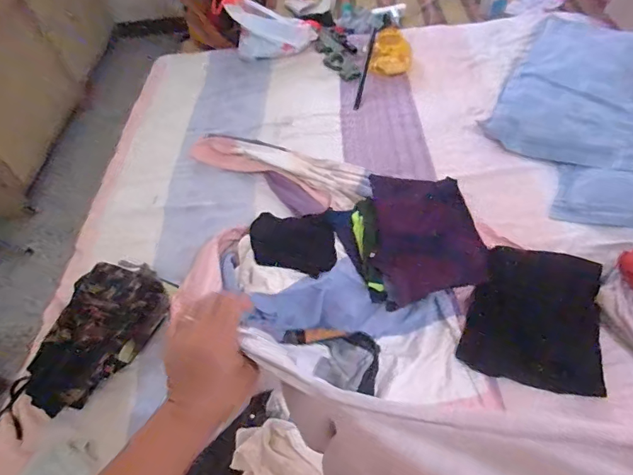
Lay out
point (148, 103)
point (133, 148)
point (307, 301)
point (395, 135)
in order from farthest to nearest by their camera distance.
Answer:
1. point (148, 103)
2. point (133, 148)
3. point (395, 135)
4. point (307, 301)

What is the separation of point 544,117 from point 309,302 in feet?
2.718

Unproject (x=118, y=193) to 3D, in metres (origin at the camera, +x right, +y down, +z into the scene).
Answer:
(-0.600, -0.135, 1.298)

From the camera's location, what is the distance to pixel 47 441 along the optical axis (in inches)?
32.60

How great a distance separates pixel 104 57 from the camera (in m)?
1.947

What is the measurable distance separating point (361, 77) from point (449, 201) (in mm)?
680

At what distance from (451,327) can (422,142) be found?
0.555 m

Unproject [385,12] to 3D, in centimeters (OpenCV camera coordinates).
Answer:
(31.1, -101.1, 186.5)

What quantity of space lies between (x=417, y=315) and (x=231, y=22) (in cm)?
138.3

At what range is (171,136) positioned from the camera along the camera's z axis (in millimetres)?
1394

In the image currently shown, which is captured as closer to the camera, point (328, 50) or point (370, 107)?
point (370, 107)

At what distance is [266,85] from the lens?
141.2 centimetres

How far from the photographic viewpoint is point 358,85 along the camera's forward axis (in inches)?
57.76

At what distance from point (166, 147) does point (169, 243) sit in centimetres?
42.6

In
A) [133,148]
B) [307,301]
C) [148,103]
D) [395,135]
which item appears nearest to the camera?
[307,301]

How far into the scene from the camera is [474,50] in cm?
142.5

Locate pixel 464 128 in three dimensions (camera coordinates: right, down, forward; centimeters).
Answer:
(44.8, -32.8, 123.9)

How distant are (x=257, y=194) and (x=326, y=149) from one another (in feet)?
0.834

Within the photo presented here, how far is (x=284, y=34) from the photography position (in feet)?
5.123

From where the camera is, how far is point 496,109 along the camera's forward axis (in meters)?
1.231

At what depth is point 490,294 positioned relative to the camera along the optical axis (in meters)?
0.918

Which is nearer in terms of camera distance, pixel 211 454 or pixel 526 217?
pixel 211 454

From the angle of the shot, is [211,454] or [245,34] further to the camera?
[245,34]
